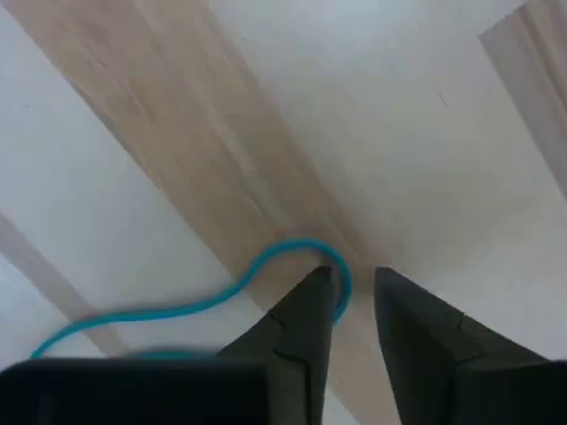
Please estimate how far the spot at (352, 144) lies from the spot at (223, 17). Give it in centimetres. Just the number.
4.3

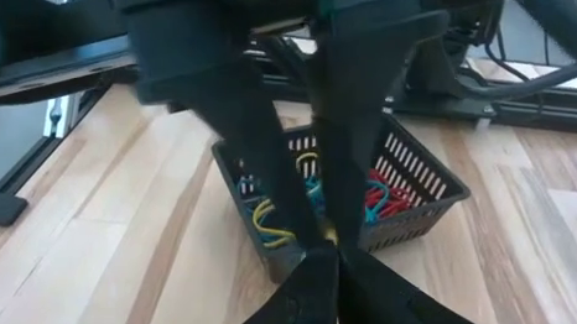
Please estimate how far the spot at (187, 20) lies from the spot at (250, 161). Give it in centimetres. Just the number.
3.8

